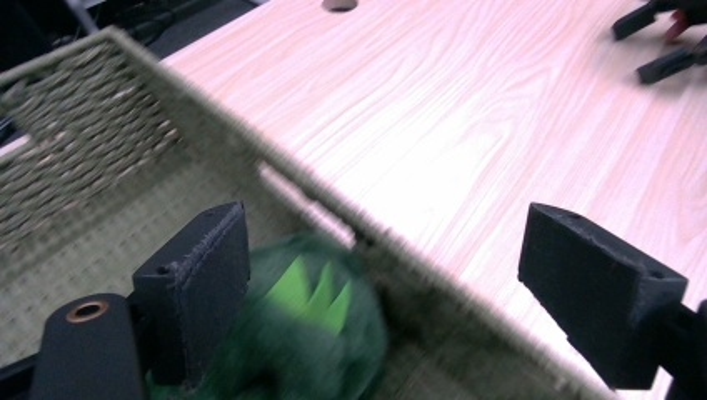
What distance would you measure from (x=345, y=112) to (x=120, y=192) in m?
0.22

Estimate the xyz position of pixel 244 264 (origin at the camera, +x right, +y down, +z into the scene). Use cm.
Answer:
(-2.9, 1.7, 9.6)

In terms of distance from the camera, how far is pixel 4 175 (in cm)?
25.6

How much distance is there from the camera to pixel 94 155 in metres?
0.29

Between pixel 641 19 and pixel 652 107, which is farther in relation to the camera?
pixel 641 19

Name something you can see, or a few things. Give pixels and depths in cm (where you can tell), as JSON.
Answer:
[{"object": "basket", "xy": [100, 167], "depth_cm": 30.0}, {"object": "green toy", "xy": [309, 332]}, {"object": "table", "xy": [501, 125], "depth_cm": 35.3}]

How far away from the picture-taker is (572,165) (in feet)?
1.06

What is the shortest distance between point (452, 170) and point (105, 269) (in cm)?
29.2

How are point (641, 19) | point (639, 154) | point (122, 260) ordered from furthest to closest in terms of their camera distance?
1. point (641, 19)
2. point (639, 154)
3. point (122, 260)

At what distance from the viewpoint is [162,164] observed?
0.33 metres

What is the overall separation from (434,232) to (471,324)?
0.473ft

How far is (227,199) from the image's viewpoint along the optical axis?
30.7 centimetres

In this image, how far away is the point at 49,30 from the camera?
5.194ft

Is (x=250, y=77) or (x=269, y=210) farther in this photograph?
(x=250, y=77)

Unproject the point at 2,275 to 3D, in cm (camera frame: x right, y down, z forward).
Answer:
(-26.4, 5.7, 27.1)

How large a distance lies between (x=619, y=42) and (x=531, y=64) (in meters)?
0.12

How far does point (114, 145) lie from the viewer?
0.30m

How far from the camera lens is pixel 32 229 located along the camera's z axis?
0.29 meters
